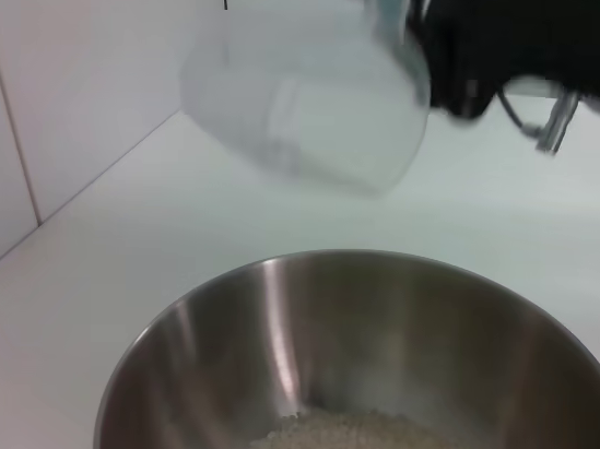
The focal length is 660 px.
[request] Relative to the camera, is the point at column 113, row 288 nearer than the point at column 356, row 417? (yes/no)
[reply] No.
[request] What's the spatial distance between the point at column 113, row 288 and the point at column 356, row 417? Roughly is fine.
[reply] Roughly 8 inches.
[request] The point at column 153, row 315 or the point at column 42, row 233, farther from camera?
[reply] The point at column 42, row 233.
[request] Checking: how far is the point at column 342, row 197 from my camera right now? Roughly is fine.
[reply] Roughly 24 inches.
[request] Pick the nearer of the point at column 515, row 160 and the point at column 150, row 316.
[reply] The point at column 150, row 316.
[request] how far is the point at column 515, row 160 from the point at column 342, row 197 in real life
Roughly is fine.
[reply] Roughly 7 inches.
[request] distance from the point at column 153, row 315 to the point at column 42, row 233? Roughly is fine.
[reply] Roughly 6 inches.
